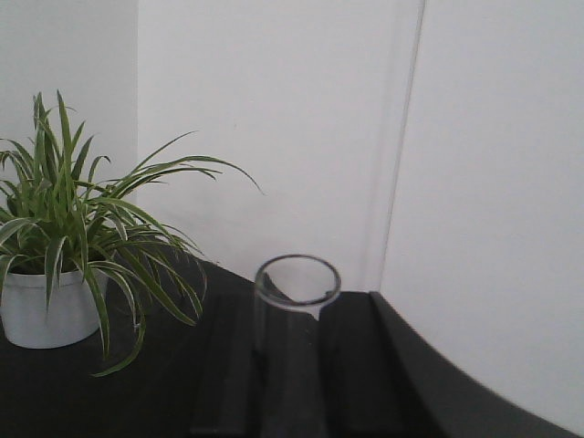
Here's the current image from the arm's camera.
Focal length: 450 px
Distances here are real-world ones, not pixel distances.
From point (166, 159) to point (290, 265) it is 108 cm.
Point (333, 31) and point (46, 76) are 64 cm apart.
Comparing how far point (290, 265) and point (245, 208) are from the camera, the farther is point (245, 208).
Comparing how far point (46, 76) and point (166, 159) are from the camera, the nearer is point (46, 76).
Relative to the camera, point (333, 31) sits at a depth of 78 cm.
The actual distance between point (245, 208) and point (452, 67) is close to 51 cm.
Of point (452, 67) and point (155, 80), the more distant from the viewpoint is point (155, 80).
